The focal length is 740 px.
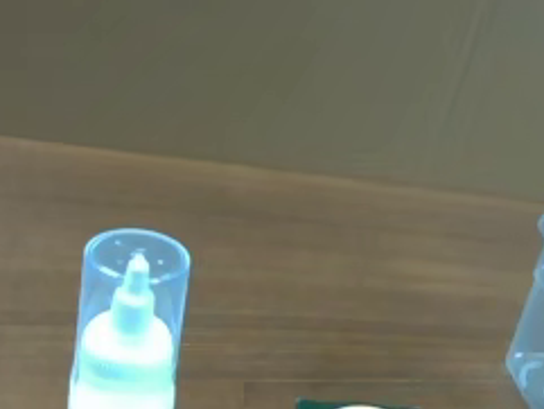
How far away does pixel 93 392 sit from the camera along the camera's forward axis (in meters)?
0.210

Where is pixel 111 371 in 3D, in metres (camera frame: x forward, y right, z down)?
(0.207, -0.044, 0.047)

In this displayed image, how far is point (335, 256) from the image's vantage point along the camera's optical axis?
51.5cm

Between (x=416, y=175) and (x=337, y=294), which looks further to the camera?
(x=416, y=175)

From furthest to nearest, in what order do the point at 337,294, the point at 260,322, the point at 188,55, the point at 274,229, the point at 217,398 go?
the point at 188,55 → the point at 274,229 → the point at 337,294 → the point at 260,322 → the point at 217,398

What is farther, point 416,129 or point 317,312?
point 416,129

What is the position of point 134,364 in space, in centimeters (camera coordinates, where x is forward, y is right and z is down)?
(20.6, -3.8, 4.5)

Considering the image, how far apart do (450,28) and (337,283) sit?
240 mm

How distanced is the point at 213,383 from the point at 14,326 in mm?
107

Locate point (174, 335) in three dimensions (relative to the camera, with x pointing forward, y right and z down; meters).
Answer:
(0.219, -0.028, 0.039)

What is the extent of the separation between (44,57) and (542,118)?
0.412 m

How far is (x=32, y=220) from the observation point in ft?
1.601

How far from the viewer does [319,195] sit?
60.3 cm

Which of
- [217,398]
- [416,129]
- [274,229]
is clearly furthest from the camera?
[416,129]

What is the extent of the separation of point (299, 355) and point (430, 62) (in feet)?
0.980

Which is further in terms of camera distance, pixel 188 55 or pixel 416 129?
pixel 416 129

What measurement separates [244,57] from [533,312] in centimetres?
30.3

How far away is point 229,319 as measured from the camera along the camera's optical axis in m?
0.428

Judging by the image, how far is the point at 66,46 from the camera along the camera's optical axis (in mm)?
564

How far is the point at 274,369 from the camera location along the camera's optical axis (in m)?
0.393

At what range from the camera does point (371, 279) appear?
0.498 metres

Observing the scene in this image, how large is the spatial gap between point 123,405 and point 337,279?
29.5 centimetres

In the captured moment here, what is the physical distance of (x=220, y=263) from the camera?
0.482 m
